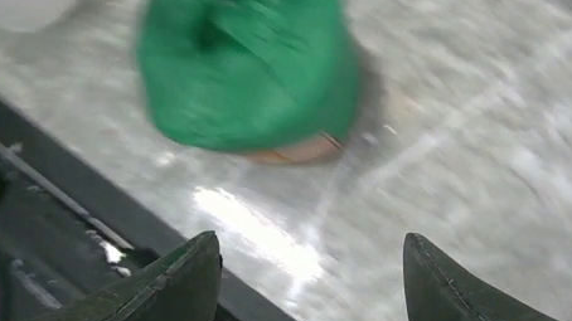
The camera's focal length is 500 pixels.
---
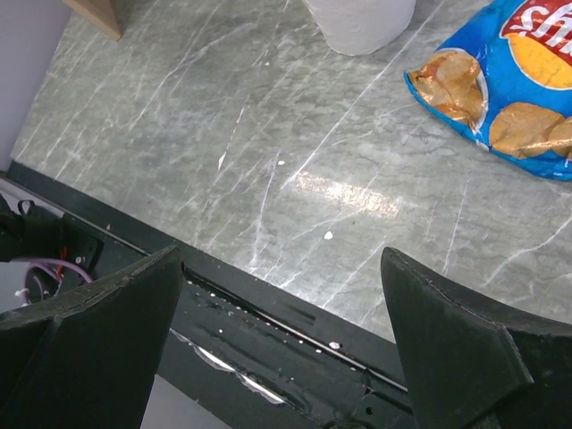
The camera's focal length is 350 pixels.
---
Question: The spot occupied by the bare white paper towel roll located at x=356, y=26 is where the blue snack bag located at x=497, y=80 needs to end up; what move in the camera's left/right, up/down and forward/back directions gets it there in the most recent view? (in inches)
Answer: left by 4.6 inches; up by 2.9 inches; forward by 2.0 inches

